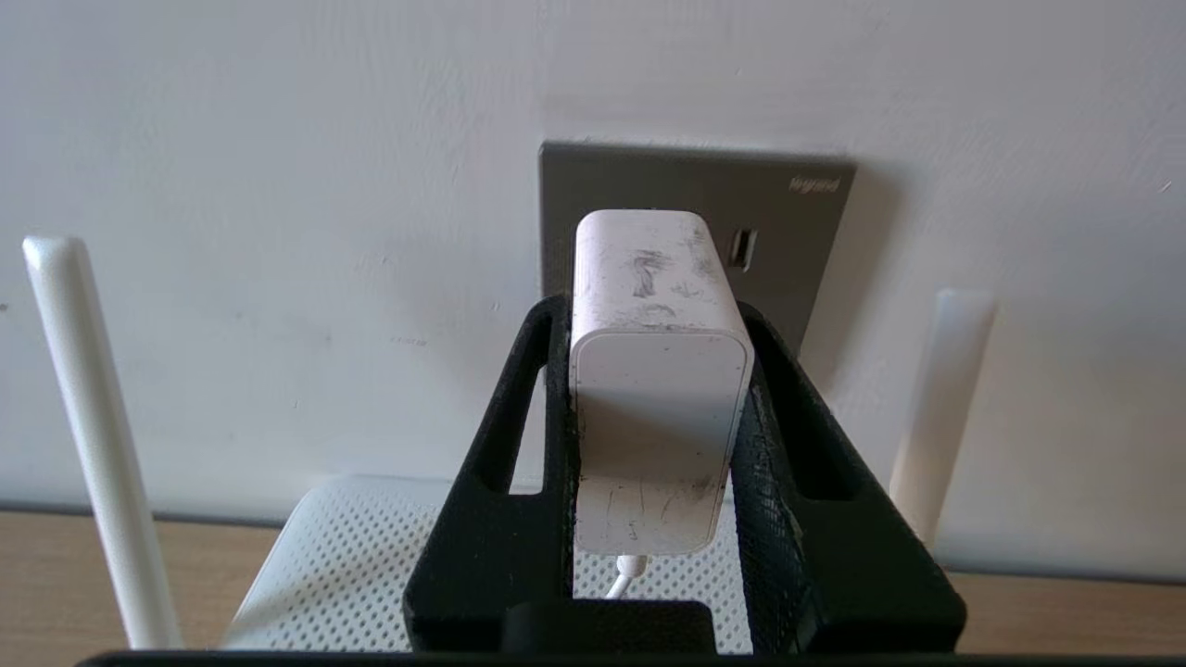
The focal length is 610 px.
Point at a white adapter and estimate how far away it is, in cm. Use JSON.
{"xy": [660, 370], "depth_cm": 9.6}
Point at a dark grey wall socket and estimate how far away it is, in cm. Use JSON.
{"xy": [798, 232], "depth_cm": 18.1}
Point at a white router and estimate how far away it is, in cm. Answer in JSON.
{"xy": [353, 555], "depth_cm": 23.9}
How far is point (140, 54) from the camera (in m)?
0.17
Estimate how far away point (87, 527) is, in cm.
28.8
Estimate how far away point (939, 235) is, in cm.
18.7
